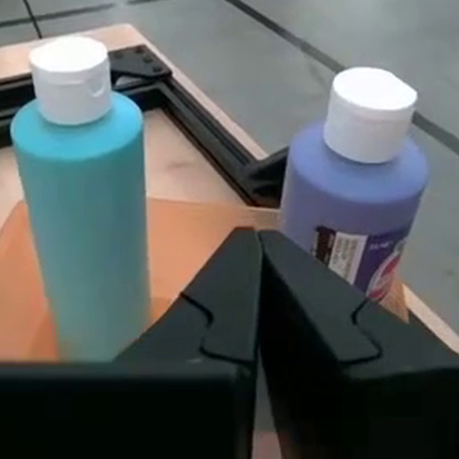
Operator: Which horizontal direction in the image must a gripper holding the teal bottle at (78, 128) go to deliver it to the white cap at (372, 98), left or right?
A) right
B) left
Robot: A)
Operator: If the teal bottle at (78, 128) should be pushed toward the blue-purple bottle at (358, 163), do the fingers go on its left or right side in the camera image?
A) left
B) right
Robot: A)
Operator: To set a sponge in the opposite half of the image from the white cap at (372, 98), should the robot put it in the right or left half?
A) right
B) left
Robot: B)
